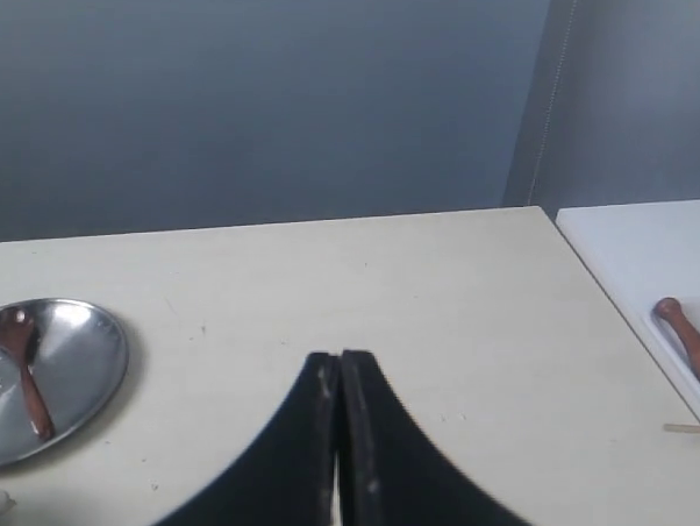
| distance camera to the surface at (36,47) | 78.9 cm |
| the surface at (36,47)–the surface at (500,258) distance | 69.1 cm |
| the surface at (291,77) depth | 88.5 cm |
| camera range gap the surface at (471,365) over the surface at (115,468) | 8.8 cm |
